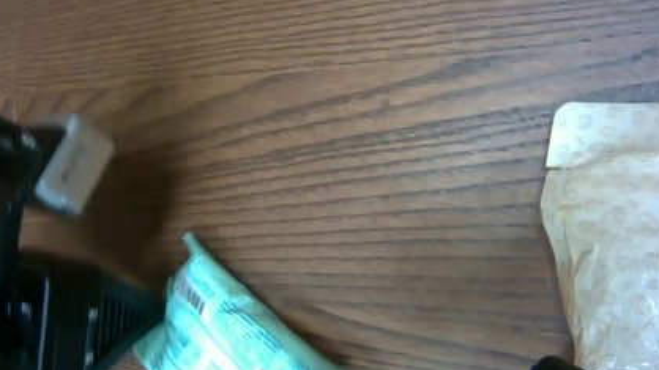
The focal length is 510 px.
(1) Can you tell how far point column 625, row 336 is from the camera, in centimetres?
Solution: 18.0 cm
(2) Which is the more distant of point column 175, row 336 and point column 22, row 68?
Solution: Point column 22, row 68
(3) Distance between point column 625, row 336 and point column 22, row 68 please
(in centimetres)
Solution: 39.1 cm
(4) What's the depth to point column 219, row 43, in centimetres?
Solution: 28.9 cm
